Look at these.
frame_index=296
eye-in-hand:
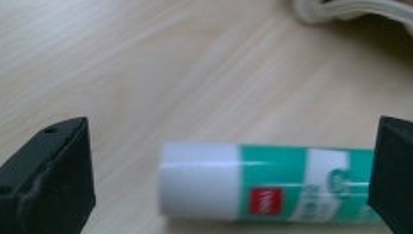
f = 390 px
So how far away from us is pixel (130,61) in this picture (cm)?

I'd say 18.3 cm.

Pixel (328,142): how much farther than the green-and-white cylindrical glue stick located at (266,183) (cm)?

The gap is 3.3 cm.

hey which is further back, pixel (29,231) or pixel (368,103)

Probably pixel (368,103).

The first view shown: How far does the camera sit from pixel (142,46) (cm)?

Maybe 18.8 cm.

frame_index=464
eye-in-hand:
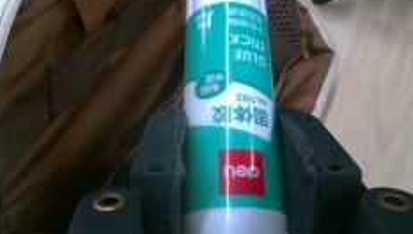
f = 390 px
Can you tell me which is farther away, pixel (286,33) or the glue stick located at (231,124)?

Looks like pixel (286,33).

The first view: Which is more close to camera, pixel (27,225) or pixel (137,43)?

I'd say pixel (27,225).

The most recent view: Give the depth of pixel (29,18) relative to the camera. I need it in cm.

It's roughly 11.6 cm from the lens.

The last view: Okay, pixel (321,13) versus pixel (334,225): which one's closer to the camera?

Pretty sure it's pixel (334,225).

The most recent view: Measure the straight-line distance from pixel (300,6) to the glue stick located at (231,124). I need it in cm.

Around 18.5 cm, point to point.

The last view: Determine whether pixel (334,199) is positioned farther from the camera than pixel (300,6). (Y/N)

N.

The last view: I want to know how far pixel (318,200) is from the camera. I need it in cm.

Close to 7.6 cm.

